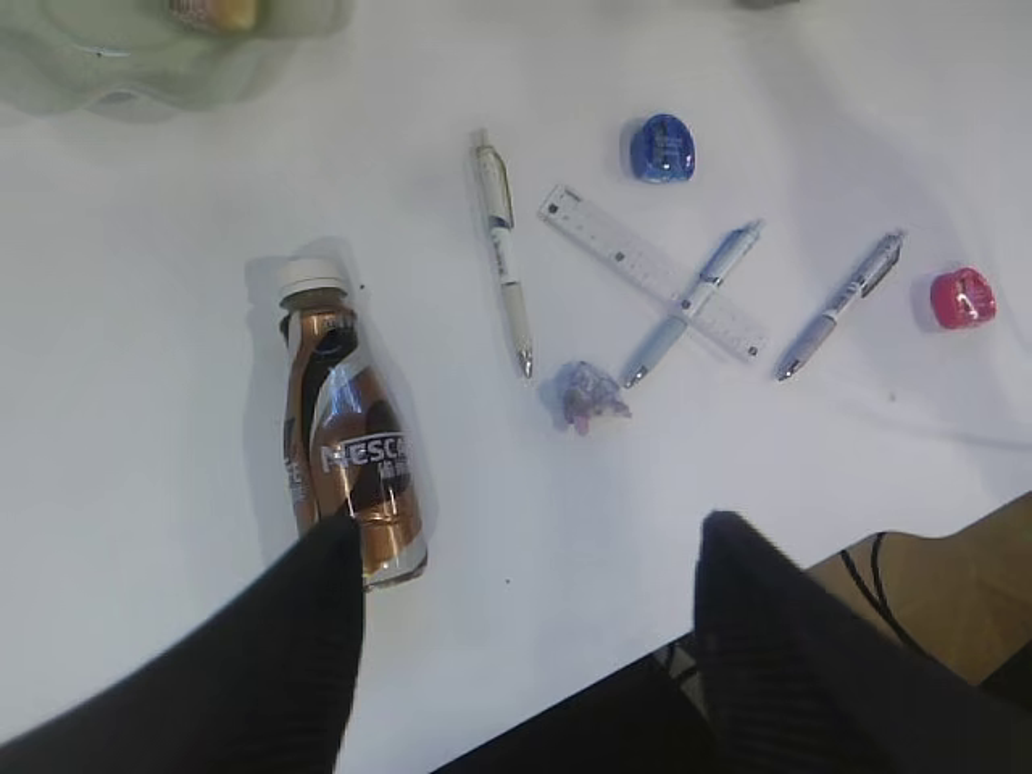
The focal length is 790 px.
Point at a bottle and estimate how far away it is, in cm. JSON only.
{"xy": [345, 452], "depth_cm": 36.8}
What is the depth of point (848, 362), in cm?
52.5
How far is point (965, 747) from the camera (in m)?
0.063
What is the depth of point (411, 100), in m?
0.467
